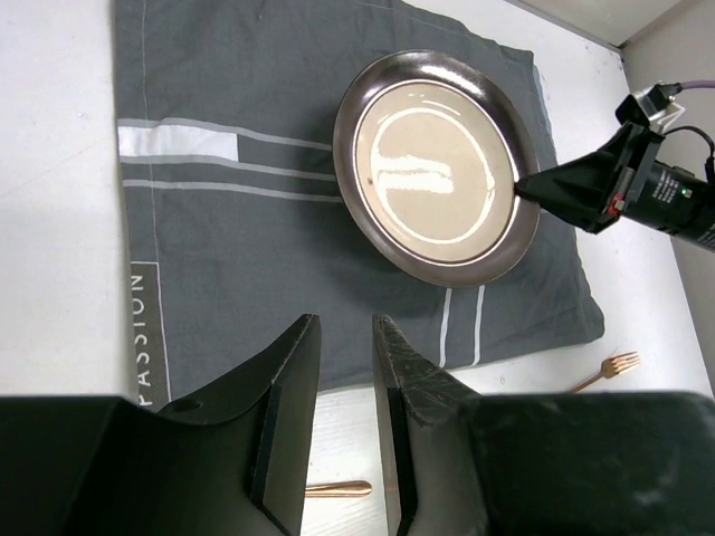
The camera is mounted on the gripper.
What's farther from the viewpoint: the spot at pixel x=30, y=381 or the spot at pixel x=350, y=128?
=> spot at pixel x=350, y=128
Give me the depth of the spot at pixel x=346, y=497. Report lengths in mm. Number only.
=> 350
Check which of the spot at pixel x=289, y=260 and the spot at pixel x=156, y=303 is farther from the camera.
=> spot at pixel x=289, y=260
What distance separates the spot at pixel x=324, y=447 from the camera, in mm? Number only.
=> 351
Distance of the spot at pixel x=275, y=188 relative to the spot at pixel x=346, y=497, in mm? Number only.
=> 261
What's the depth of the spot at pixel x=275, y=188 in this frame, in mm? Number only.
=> 370
